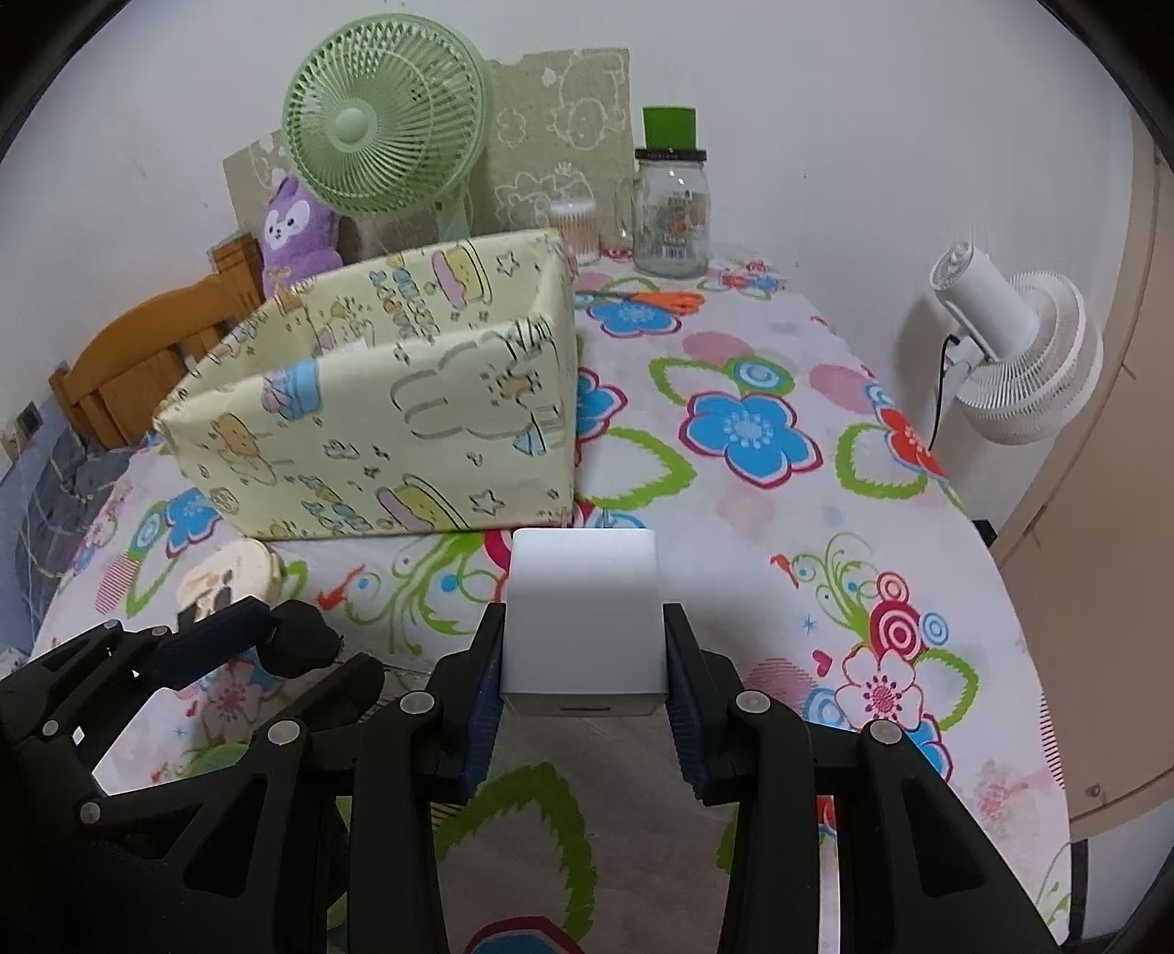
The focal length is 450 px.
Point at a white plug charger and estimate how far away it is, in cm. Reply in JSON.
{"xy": [584, 624], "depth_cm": 10.3}
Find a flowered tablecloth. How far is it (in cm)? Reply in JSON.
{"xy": [771, 514], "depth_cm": 19.8}
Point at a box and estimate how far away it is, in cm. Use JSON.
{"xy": [382, 441], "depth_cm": 15.6}
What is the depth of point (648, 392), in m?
0.272
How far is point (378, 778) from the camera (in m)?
0.056
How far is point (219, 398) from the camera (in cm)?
13.5
